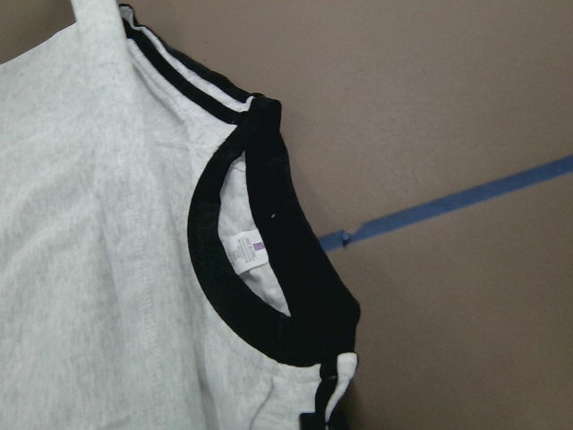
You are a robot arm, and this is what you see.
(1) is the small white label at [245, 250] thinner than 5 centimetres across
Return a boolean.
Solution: True
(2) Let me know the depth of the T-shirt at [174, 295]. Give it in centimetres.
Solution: Maybe 21.9 centimetres.
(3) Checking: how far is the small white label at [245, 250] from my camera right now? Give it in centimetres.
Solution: Roughly 22.9 centimetres from the viewpoint.
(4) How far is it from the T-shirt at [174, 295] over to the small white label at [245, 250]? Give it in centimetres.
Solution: Just about 4.4 centimetres.
